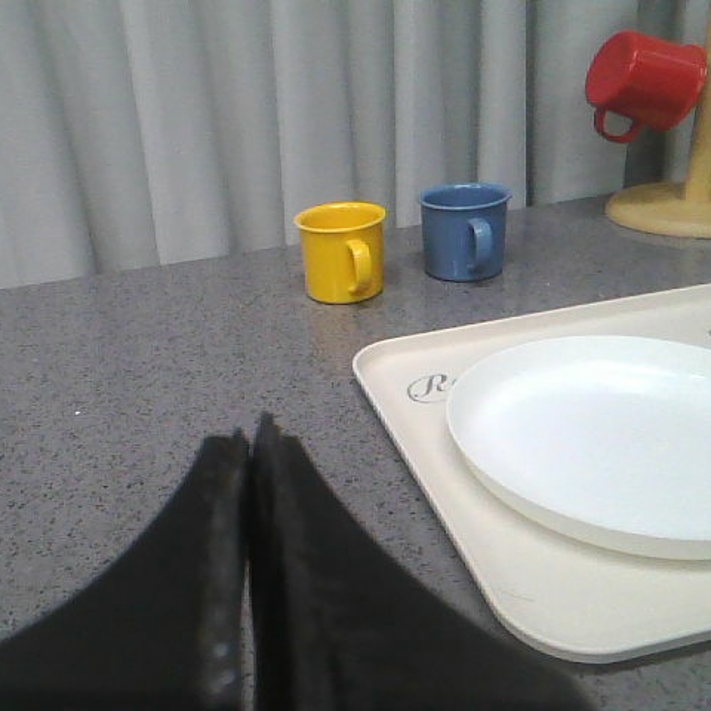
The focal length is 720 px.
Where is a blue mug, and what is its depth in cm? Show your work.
Position in the image: (465, 214)
Edge pixels: (422, 231), (504, 231)
Size in pixels = 504 - 422 = 82 px
True size: about 6.8 cm
Depth = focal length * true size / size in pixels = 720 * 6.8 / 82 = 59.7 cm
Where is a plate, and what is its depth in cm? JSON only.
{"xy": [597, 433], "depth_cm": 40.8}
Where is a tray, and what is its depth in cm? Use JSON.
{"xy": [581, 600], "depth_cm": 30.6}
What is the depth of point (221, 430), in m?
0.46
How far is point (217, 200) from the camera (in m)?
0.75
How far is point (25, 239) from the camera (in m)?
0.74
